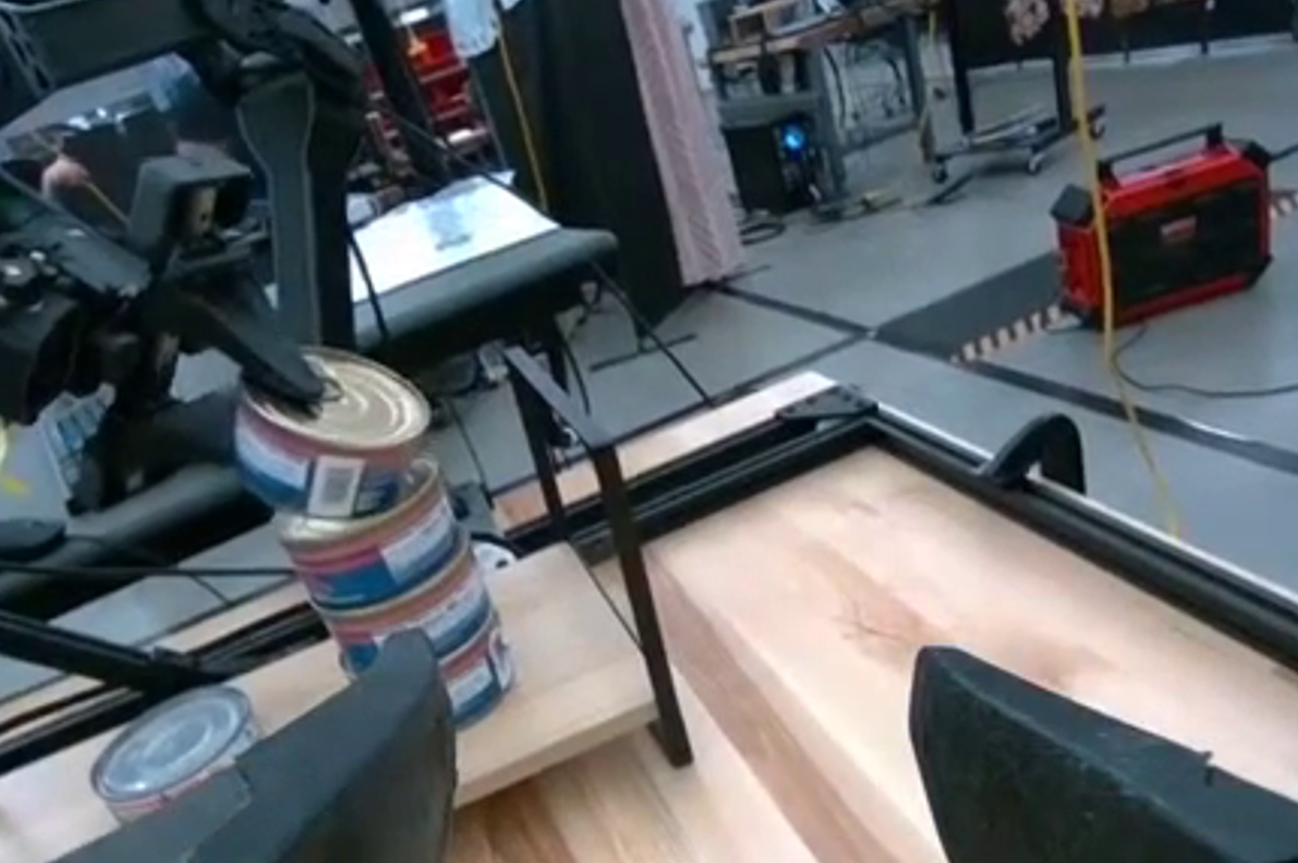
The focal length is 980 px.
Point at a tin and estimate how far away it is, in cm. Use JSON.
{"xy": [324, 460], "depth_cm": 42.4}
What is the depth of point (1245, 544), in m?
1.84
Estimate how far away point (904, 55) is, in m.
5.08
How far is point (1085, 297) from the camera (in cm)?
282.7
